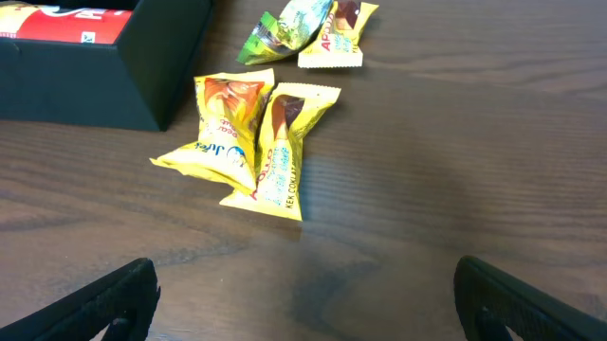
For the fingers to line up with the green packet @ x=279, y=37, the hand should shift 2 cm left.
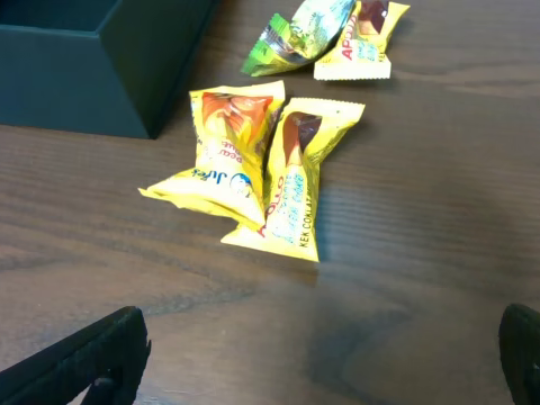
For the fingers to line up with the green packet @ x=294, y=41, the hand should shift 2 cm left.
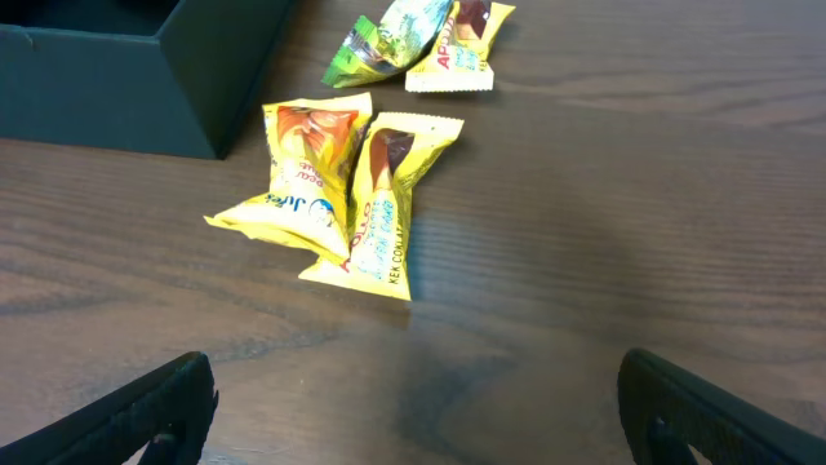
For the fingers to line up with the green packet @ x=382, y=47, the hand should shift 2 cm left.
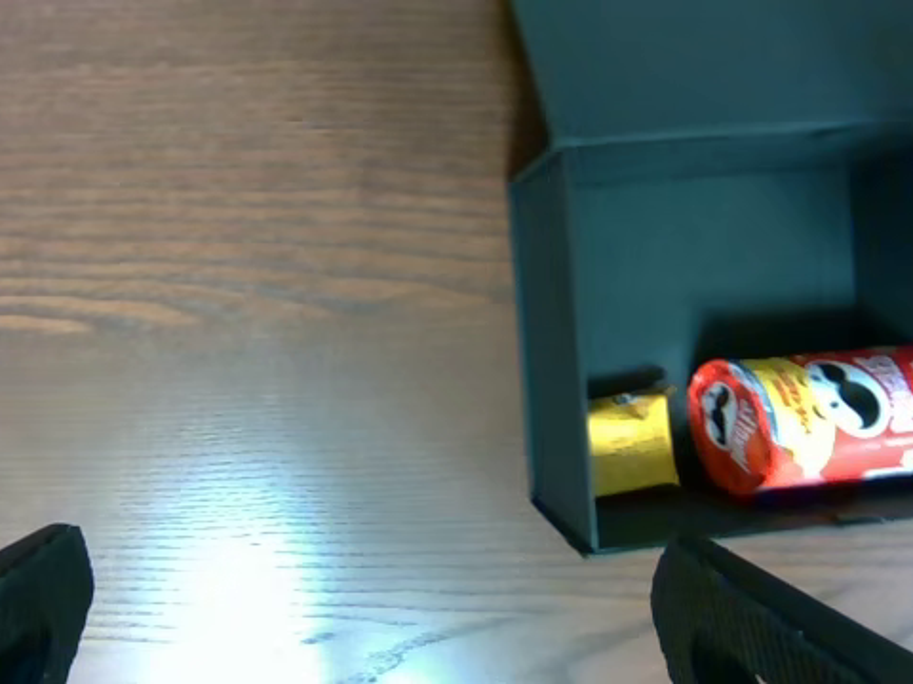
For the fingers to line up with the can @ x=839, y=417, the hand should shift 22 cm right.
